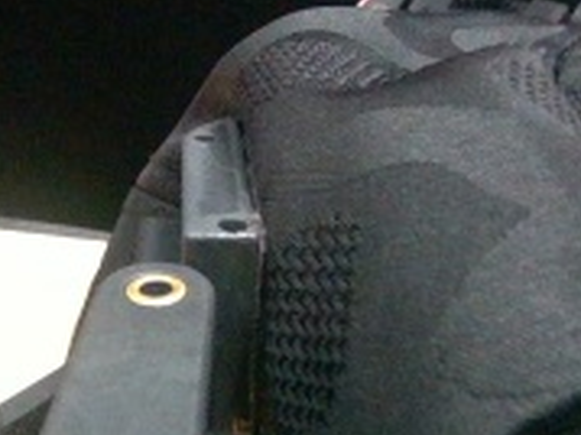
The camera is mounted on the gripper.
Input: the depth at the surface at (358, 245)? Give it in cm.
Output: 7.8 cm
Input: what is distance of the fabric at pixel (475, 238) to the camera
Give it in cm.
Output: 7.3 cm
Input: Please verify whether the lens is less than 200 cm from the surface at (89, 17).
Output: yes
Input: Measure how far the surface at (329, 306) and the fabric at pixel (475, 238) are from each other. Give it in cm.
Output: 1.7 cm
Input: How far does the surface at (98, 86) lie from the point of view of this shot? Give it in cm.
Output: 101.2 cm
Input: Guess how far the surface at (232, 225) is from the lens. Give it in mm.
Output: 83 mm
